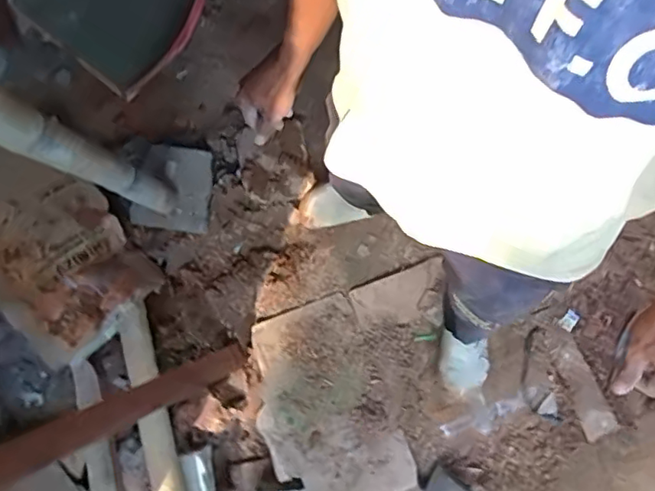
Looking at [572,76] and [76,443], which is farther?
[76,443]

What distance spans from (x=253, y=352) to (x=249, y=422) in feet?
0.560

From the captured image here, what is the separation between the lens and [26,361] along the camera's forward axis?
4.509ft

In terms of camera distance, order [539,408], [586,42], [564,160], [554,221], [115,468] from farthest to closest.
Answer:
[539,408], [115,468], [554,221], [564,160], [586,42]

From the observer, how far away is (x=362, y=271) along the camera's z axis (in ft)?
4.679

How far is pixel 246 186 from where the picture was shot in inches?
53.07

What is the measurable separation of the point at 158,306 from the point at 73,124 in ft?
1.640

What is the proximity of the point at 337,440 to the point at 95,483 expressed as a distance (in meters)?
0.549

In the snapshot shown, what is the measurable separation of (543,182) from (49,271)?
112.8cm

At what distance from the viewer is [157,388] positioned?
112.9 cm

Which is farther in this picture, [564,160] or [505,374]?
[505,374]

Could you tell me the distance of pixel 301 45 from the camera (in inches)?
25.83

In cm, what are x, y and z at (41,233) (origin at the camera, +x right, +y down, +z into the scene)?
(-63.0, -2.7, 124.8)

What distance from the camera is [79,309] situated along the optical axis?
1.274 metres

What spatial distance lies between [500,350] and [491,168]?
3.256ft

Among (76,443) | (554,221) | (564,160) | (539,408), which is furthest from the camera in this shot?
(539,408)

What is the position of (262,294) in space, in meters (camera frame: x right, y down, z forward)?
(-0.157, 0.117, 1.383)

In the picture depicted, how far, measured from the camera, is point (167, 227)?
1331 mm

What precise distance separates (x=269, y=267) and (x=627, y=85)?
3.773 feet

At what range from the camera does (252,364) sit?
4.557ft

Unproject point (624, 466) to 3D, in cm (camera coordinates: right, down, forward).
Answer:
(73.0, 54.3, 141.8)

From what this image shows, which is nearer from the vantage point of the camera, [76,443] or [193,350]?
[76,443]

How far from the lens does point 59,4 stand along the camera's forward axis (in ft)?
4.306
